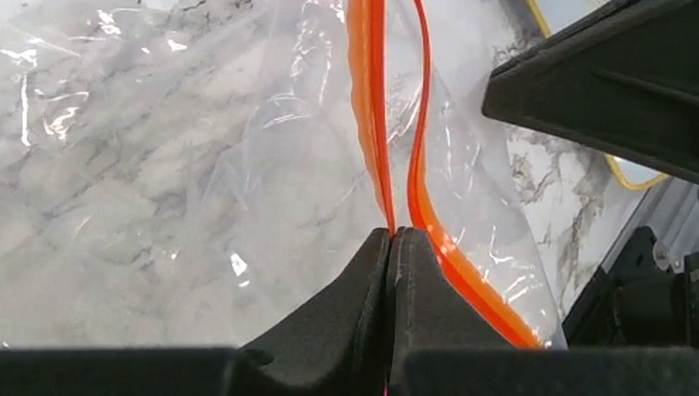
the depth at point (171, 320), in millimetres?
318 millimetres
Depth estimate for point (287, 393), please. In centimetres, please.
4.6 centimetres
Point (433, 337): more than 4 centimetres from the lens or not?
yes
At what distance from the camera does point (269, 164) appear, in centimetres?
36.6 centimetres
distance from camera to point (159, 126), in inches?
13.1 inches
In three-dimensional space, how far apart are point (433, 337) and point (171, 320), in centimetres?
26.0 centimetres
